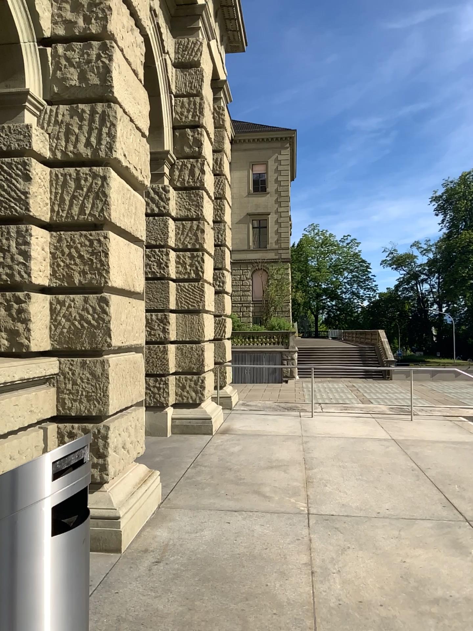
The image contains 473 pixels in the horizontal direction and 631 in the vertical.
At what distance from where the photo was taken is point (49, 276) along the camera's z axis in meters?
4.12

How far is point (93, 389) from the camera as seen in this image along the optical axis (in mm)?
4098

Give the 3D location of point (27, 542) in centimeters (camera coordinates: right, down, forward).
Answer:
(-66, 74, 166)

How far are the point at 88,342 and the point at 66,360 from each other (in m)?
0.21

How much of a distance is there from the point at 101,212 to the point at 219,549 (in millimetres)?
2731

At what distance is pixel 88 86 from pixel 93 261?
1421mm

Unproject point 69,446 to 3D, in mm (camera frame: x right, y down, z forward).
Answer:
(-699, 577, 2201)

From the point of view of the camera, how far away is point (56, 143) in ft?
13.8

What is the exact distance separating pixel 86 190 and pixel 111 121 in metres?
0.59

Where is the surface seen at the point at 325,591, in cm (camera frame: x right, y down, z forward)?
(56, 177, 328)

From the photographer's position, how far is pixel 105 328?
421 cm

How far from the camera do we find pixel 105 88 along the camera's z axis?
13.9 ft

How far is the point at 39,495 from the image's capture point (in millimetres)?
1710

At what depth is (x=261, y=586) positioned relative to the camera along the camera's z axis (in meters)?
3.34

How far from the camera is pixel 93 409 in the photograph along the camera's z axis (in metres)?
4.11

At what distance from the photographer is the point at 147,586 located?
3355 millimetres
